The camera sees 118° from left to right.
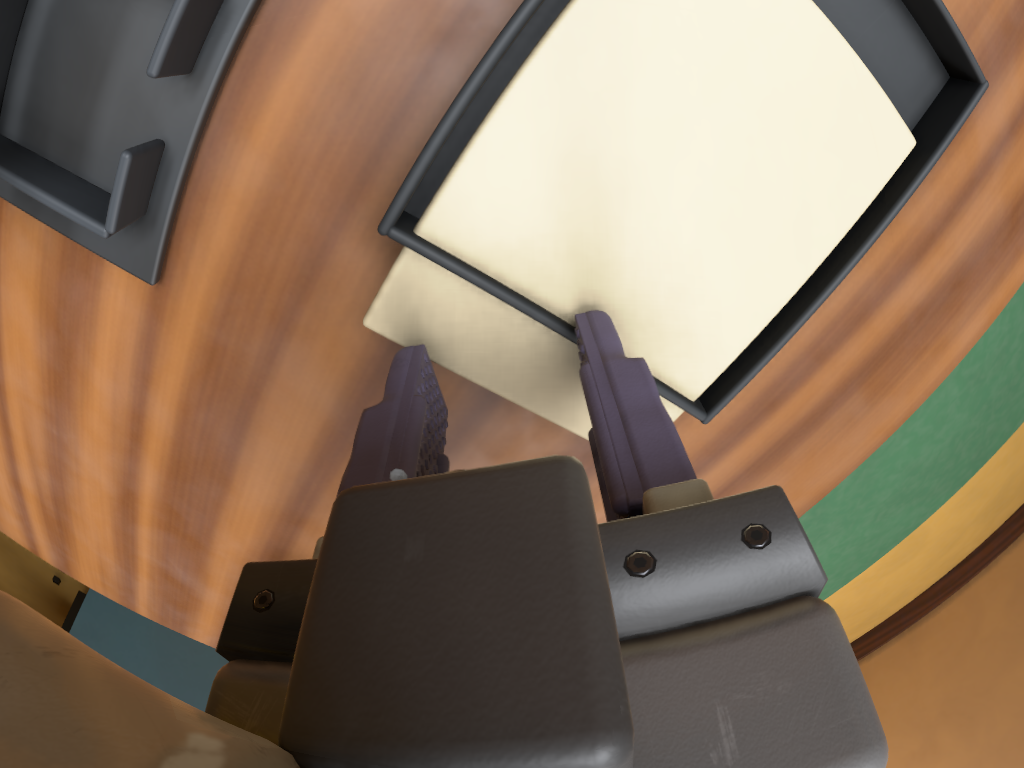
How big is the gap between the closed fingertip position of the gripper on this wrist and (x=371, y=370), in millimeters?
61

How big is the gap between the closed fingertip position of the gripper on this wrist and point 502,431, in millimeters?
56

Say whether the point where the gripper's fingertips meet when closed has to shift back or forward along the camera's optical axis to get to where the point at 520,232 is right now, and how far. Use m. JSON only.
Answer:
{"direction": "back", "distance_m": 0.021}

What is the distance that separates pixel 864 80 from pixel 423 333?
165 mm

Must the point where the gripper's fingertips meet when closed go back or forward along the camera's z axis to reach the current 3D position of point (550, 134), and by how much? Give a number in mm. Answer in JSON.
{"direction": "back", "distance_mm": 37}

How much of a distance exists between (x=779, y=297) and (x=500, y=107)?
109 millimetres

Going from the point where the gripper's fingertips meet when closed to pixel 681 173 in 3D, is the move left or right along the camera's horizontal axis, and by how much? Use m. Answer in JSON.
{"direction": "right", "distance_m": 0.050}

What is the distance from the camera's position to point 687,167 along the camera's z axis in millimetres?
126

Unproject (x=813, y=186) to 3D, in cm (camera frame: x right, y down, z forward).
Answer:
(9.5, -6.2, 12.8)

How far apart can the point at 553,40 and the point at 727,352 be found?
0.380 feet

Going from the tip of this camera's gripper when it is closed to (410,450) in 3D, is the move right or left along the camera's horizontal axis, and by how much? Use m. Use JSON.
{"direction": "left", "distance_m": 0.022}

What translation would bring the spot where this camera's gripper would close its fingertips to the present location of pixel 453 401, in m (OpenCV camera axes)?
(-0.022, 0.013, 0.040)

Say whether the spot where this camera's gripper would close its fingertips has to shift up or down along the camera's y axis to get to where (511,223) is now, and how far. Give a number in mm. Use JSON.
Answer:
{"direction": "up", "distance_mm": 39}

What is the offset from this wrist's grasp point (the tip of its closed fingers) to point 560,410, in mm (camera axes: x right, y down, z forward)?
(19, 15, 17)

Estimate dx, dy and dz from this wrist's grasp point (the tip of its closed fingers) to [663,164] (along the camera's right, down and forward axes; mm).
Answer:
(44, -56, -32)

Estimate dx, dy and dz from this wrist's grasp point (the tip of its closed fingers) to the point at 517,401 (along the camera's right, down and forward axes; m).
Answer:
(0.003, 0.012, 0.013)

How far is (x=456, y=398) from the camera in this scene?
197 millimetres

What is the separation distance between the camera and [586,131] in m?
0.120

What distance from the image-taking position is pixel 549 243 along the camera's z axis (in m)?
0.139

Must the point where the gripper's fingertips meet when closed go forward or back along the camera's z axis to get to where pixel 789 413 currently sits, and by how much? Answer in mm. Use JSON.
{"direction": "forward", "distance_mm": 52}
